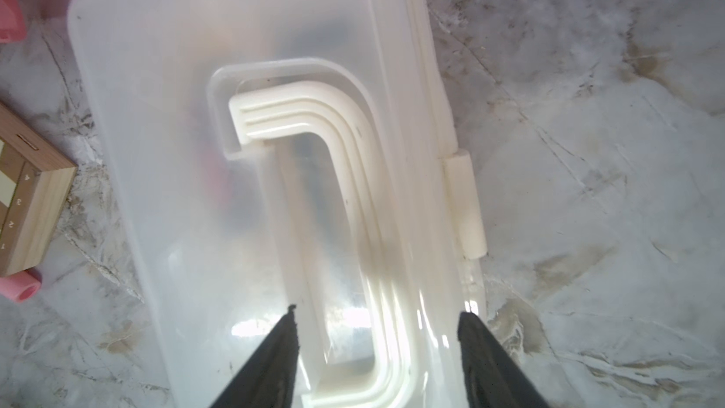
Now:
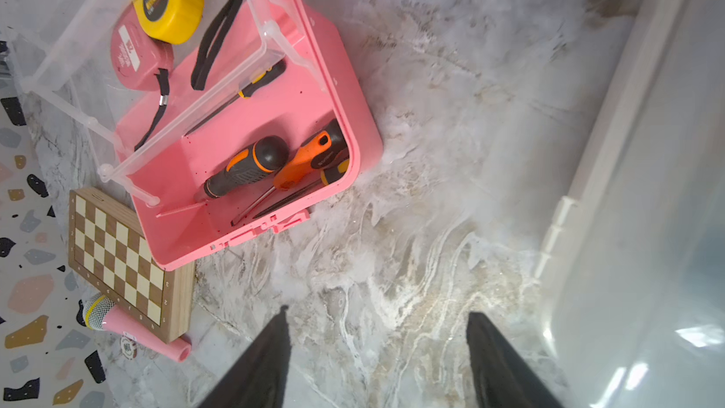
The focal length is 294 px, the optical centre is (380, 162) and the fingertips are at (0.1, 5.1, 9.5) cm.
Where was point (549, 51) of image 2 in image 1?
[575, 87]
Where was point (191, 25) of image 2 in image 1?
out of view
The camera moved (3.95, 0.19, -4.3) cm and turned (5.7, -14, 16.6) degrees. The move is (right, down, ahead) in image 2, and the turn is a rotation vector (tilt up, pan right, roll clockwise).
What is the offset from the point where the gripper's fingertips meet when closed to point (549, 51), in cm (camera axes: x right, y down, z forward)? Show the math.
Same point in image 1: (575, 87)
Lens distortion: small
With the camera's turn undone = (575, 87) rotated by (-5.7, 14, -16.6) degrees = (656, 32)
Shift in x = 656 - 549 = 107 px
Pixels from centre = 656 - 380 = 276 px
Depth = (focal length * move right - pixels from centre * move ahead) / shift = (294 * 3.95 - 276 * (-4.3)) / 107 = (1161.3 - (-1186.8)) / 107 = 2348.1 / 107 = 21.9 cm
Right of the camera ≈ 12.6 cm
Down from the camera ≈ -7.8 cm
Offset = (right, down, depth) - fingertips = (12.6, -7.8, 21.9) - (0.1, 5.1, 9.5) = (12.5, -12.9, 12.4) cm
Between the fingers? no
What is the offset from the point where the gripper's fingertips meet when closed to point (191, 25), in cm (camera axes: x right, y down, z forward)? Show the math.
Same point in image 1: out of view, so can't triangulate
Estimated depth ≈ 22.7 cm
Right of the camera ≈ -14.6 cm
Down from the camera ≈ -9.9 cm
Offset = (right, down, depth) - fingertips = (-14.6, -9.9, 22.7) - (0.1, 5.1, 9.5) = (-14.7, -15.0, 13.2) cm
Between the fingers? no
